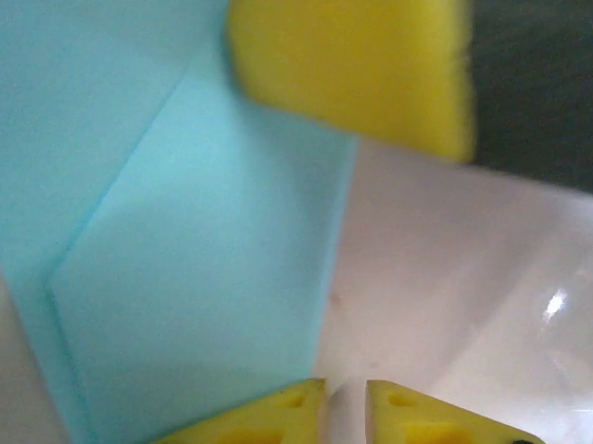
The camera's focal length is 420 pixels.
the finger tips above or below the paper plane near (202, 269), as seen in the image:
below
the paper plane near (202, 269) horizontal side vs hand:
left
